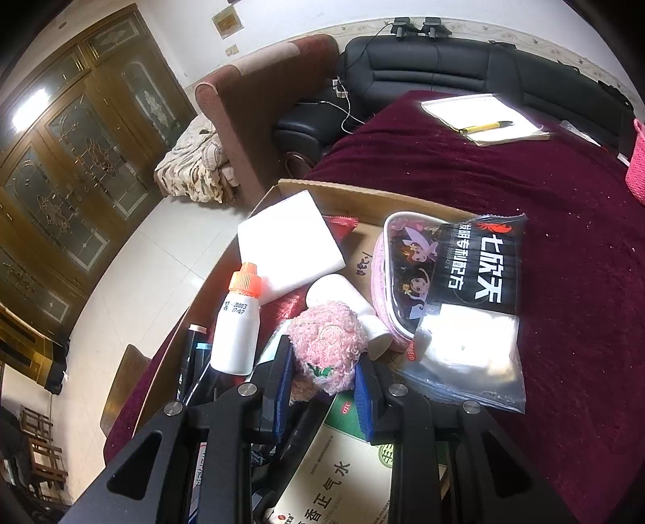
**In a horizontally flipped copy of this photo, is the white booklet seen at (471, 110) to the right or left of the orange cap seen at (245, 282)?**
left

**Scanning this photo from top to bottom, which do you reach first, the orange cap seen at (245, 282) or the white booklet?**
the white booklet

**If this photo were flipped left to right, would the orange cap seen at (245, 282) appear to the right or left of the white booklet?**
right

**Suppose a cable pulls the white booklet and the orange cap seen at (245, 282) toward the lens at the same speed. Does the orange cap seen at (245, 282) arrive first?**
yes

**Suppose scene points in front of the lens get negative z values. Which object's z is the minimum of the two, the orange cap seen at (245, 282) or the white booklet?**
the white booklet

